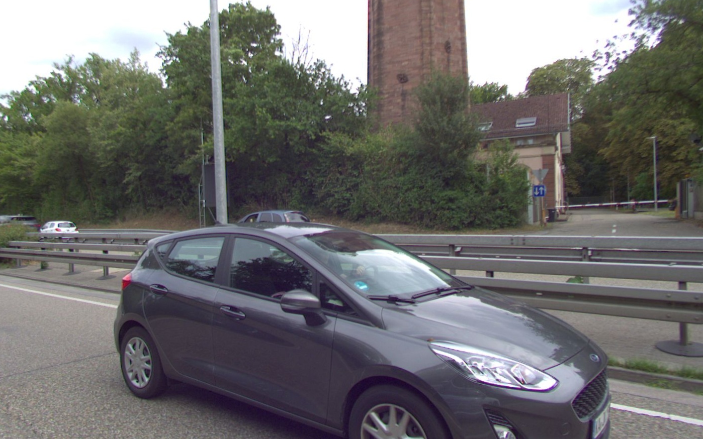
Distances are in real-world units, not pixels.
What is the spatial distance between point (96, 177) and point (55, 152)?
4.34 m

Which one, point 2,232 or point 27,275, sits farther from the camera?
point 2,232

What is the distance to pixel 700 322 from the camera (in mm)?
6040

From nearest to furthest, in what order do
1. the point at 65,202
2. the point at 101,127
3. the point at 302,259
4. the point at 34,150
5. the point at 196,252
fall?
the point at 302,259
the point at 196,252
the point at 101,127
the point at 65,202
the point at 34,150

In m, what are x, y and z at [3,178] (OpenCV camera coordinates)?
(-43.03, -4.97, 57.77)

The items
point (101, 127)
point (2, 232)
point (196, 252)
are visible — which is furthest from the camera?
point (101, 127)

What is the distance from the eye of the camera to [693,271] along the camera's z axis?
215 inches

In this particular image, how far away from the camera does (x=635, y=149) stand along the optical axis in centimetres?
5431

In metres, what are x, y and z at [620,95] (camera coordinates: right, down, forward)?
(13.37, -6.04, 26.92)

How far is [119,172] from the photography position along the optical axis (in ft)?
156

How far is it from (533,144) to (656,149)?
2143cm

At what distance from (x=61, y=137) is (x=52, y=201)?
14.2 metres

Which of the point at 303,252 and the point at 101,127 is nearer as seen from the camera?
the point at 303,252

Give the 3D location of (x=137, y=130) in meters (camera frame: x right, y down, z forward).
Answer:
(-18.24, -7.37, 40.99)

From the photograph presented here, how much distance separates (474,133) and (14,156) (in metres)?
54.3

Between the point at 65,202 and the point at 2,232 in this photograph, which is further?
the point at 65,202

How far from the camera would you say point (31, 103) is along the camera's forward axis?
215ft

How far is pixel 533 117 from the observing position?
4346 centimetres

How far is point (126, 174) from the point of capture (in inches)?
1872

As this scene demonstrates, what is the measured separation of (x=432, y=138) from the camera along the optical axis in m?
24.7

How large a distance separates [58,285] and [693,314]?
34.2 feet

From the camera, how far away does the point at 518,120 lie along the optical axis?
1692 inches

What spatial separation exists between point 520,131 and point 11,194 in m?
59.7
